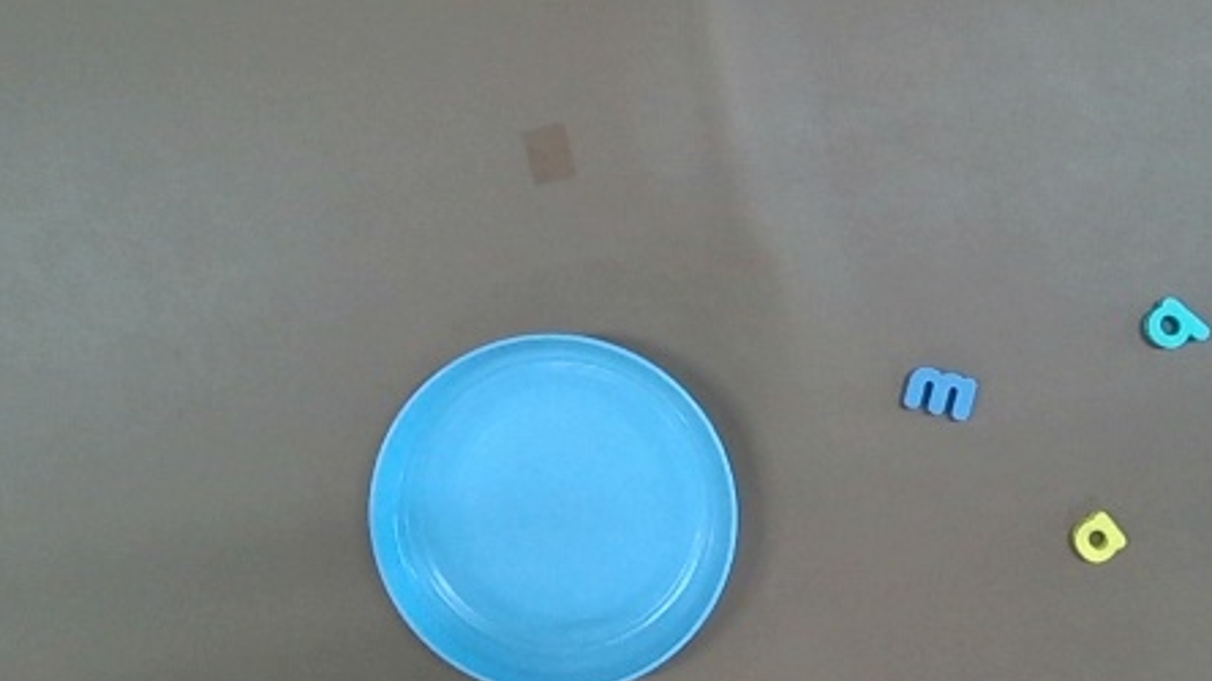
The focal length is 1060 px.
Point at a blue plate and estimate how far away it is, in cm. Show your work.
Position in the image: (554, 497)
Edge pixels: (371, 516), (736, 516)
Span in the image = 736 - 371 = 365 px
Real span ≈ 19.7 cm
Depth = focal length × real span / span in the image = 1060 × 19.7 / 365 = 57.2 cm
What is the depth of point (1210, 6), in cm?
56.5
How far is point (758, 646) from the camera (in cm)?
59.7
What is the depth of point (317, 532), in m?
0.593
